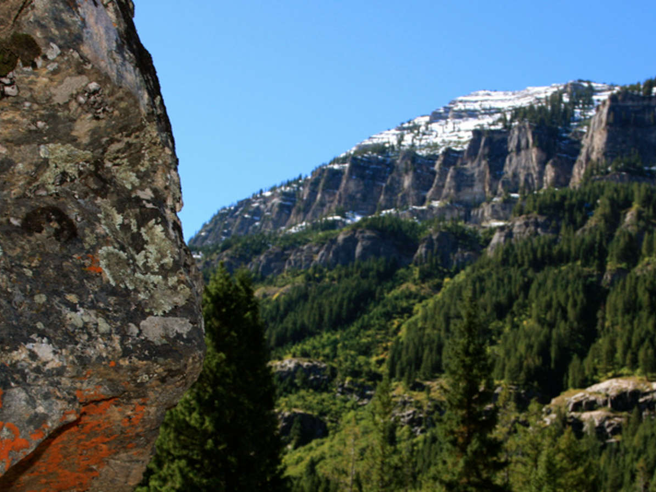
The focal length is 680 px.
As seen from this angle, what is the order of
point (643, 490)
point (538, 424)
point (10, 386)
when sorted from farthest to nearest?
1. point (643, 490)
2. point (538, 424)
3. point (10, 386)

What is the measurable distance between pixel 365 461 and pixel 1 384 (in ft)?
149

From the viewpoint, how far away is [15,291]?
13.8 feet

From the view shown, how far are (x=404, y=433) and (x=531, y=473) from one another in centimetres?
2400

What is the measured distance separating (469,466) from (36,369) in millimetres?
23246

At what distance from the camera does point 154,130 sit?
5065mm

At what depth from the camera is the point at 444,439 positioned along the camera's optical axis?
87.5 ft

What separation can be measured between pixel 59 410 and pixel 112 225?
124 centimetres

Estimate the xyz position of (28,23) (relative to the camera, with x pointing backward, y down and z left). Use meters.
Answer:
(-4.39, -1.39, 1.87)

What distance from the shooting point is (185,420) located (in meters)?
17.4

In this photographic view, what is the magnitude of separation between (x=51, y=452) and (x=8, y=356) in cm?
96

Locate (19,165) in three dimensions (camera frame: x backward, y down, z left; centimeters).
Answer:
(-450, -52, 197)

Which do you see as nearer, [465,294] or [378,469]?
[465,294]

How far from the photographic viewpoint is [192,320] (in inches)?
192

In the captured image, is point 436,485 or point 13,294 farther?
point 436,485

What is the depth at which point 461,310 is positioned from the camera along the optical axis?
28087mm

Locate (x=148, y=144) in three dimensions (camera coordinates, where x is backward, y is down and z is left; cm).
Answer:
(-505, -74, 130)

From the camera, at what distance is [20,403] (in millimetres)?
4071

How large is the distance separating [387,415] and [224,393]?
24669 millimetres

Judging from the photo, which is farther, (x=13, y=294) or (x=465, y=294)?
(x=465, y=294)

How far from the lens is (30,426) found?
411cm

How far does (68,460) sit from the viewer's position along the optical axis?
4.83 m

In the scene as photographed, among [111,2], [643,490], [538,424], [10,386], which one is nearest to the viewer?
[10,386]
